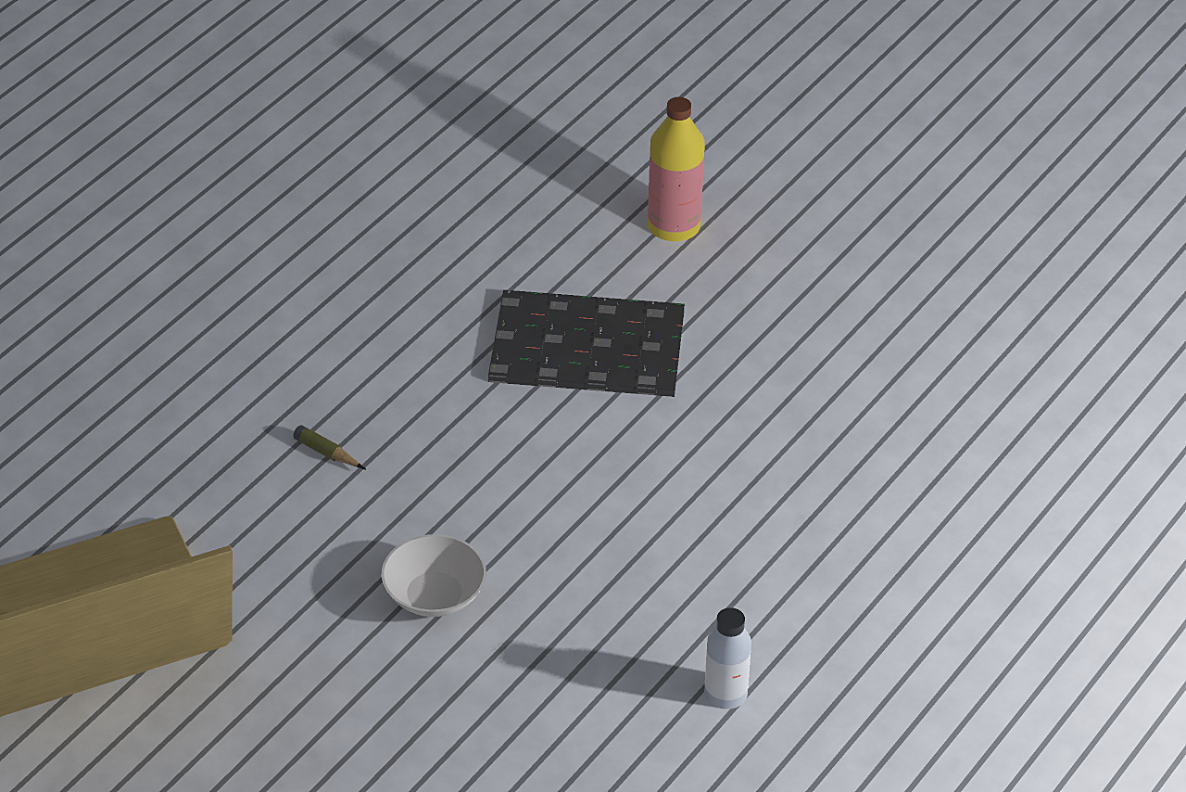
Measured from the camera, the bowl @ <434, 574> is 355cm away.
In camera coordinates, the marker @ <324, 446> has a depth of 368cm.
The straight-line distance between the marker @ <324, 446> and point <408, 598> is 25cm.
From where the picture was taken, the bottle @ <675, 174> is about 390cm away.
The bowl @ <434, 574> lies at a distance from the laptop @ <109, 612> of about 40cm.
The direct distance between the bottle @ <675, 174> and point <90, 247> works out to 74cm.
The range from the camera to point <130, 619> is 335cm.
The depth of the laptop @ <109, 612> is 332cm.
